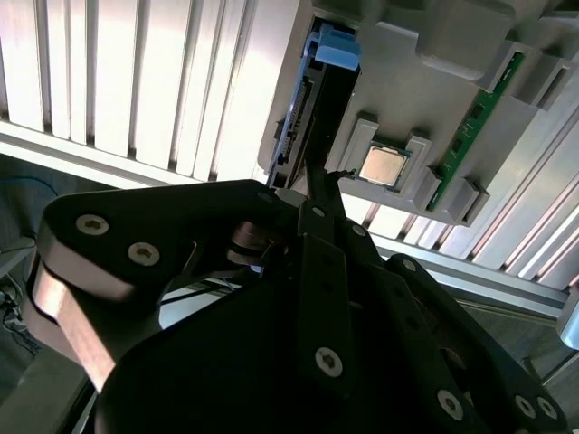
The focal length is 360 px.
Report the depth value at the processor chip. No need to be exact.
31 cm.
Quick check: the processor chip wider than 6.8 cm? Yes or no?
No.
